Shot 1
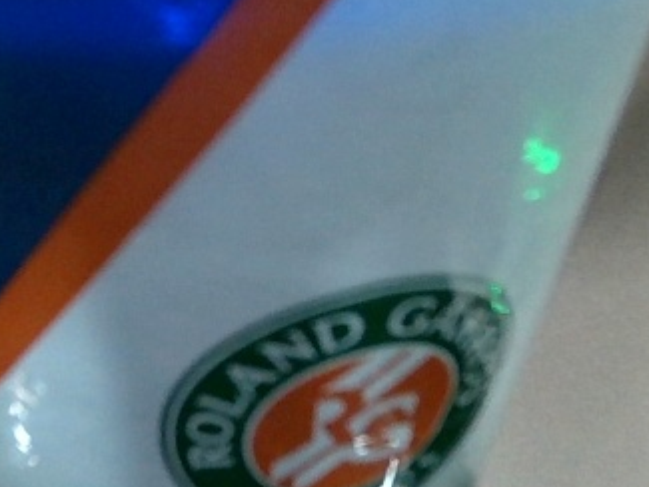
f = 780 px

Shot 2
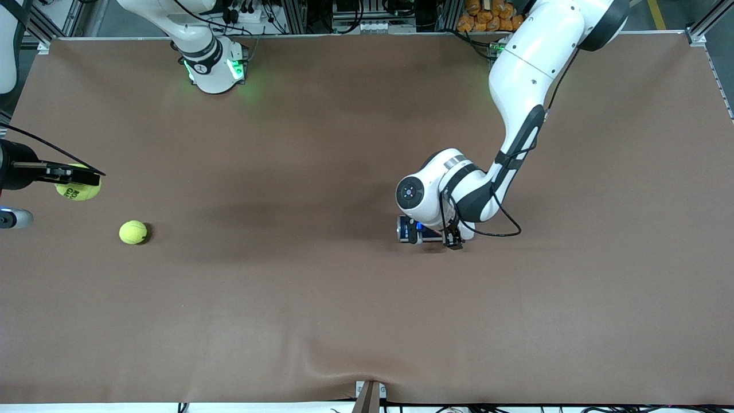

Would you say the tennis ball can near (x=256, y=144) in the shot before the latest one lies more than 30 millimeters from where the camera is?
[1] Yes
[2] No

1

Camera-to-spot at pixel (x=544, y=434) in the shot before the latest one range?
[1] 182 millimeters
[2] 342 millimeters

1

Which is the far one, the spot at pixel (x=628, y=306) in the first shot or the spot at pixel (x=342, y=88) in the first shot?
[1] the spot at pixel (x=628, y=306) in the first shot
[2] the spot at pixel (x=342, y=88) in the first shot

1

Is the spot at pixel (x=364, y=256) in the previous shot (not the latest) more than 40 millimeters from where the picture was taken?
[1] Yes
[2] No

1

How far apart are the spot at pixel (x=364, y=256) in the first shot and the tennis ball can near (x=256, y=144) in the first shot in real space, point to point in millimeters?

14 millimeters

